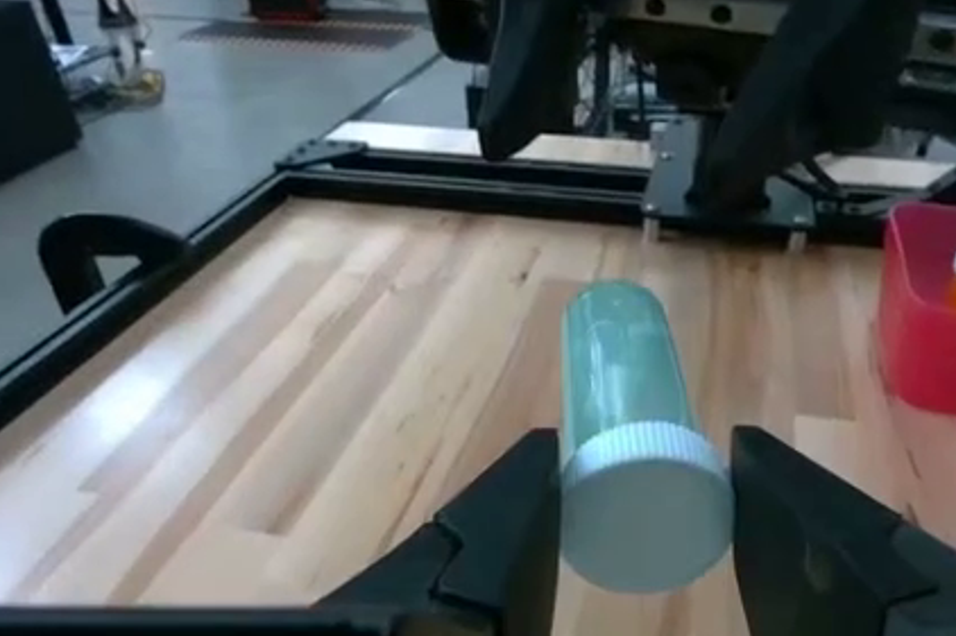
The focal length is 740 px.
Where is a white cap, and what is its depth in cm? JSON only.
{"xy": [646, 476], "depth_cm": 9.9}
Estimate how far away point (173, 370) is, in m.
0.432
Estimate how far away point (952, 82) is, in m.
0.218
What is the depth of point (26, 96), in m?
2.825
